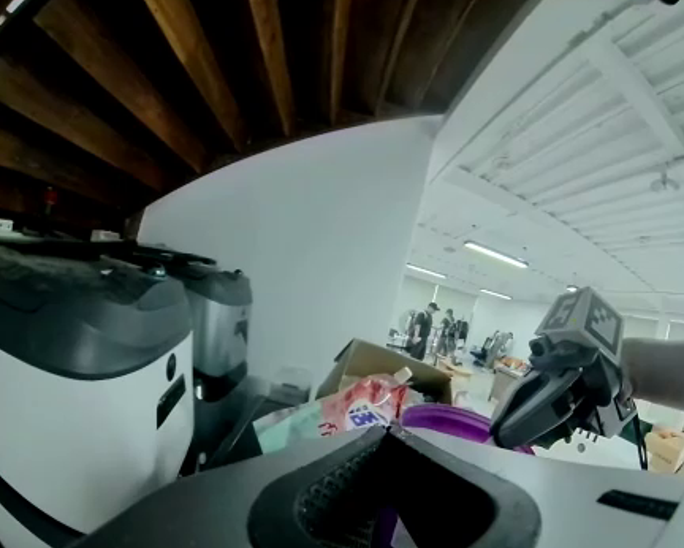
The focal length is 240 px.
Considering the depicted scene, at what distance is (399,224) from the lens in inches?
59.33

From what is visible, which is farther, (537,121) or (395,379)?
(537,121)

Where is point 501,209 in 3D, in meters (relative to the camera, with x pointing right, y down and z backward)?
(1.808, -0.807, -2.405)

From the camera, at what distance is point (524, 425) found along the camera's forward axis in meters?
0.15

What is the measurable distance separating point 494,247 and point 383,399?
4044mm

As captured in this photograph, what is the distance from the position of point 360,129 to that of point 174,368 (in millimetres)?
1588

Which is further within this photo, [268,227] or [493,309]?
[493,309]

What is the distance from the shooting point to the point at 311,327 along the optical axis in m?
1.45

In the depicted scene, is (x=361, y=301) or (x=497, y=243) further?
(x=497, y=243)

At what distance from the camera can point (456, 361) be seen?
15.185ft

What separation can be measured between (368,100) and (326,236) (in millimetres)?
864

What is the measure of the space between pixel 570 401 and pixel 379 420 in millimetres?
298

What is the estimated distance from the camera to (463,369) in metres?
4.12

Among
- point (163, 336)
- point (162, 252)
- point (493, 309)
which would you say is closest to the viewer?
point (163, 336)

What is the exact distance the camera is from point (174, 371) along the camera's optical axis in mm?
423

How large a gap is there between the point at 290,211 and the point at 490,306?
547.2cm

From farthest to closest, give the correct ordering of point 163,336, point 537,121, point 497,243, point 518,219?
1. point 497,243
2. point 518,219
3. point 537,121
4. point 163,336

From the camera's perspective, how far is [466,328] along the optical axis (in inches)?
184.49

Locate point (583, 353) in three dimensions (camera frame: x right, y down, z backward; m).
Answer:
(0.229, 0.070, -0.151)

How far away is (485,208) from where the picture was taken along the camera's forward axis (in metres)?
2.54

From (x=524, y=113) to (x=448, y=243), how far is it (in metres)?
2.76

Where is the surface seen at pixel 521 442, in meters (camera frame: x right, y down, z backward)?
(0.163, 0.154, -0.148)

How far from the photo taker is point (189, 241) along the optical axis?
1403mm
